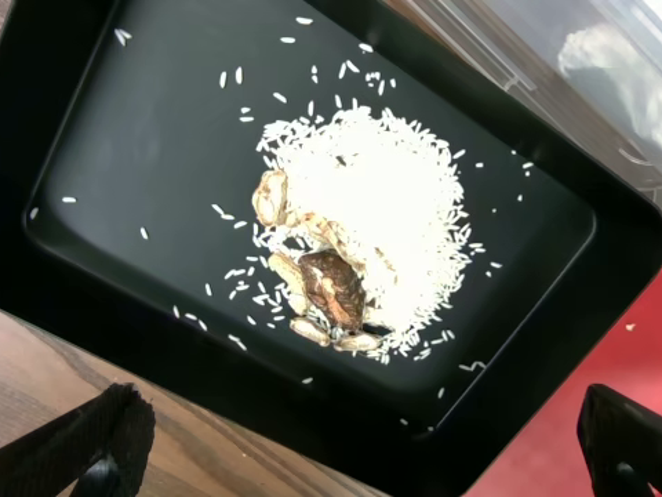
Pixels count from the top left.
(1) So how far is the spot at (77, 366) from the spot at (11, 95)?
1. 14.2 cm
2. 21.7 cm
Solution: 1.
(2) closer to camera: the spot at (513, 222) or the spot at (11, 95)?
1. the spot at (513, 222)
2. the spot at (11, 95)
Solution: 2.
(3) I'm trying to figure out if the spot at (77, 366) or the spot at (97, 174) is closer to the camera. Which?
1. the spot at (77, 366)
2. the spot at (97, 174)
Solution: 2.
